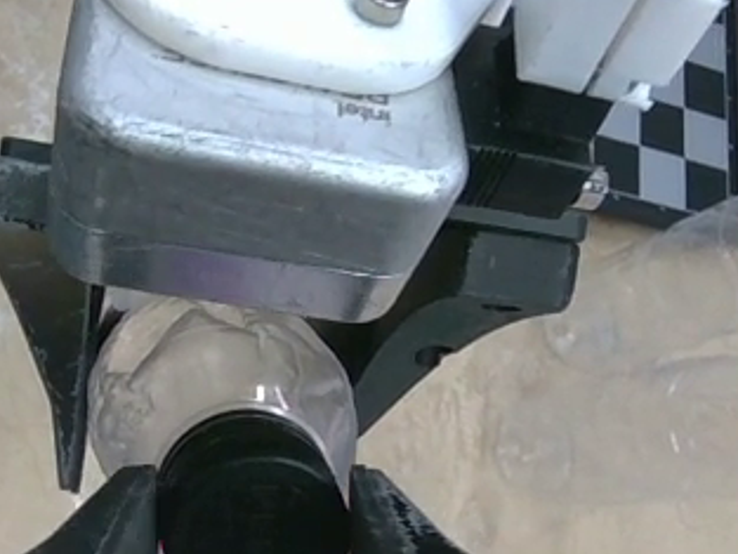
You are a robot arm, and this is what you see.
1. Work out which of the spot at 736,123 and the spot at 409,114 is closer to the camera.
the spot at 409,114
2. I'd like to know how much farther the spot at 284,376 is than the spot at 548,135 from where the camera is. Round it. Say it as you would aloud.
seven centimetres
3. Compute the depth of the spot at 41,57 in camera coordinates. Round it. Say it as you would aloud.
forty-nine centimetres
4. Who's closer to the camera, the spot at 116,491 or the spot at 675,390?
the spot at 116,491
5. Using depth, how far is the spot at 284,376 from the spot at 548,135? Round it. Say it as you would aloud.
nine centimetres
